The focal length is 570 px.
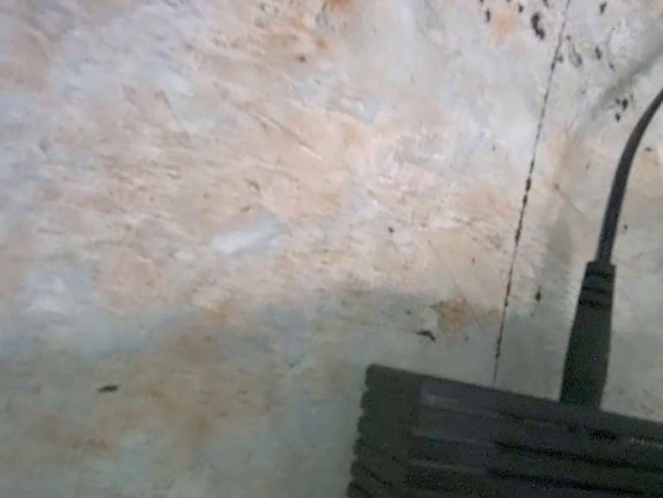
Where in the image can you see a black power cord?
(587, 337)

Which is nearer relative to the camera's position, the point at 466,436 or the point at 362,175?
the point at 466,436

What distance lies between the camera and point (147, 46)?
10.9 centimetres

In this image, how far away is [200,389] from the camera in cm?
10.2

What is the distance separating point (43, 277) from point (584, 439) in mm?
88

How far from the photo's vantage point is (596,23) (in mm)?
129

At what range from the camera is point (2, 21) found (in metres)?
0.105

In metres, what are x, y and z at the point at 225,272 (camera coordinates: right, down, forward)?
(-0.017, 0.005, 0.105)

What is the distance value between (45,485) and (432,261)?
0.238 ft

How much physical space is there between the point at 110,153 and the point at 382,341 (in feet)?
0.175

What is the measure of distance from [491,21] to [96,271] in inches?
3.46

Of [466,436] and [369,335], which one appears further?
[369,335]

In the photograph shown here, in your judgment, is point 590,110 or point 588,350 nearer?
point 588,350

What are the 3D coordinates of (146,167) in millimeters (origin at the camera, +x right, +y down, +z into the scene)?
(-29, -11, 106)

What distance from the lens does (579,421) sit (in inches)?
3.36

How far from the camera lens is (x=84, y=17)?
10.7 centimetres

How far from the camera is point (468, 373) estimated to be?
0.111 m

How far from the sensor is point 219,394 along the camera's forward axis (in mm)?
102
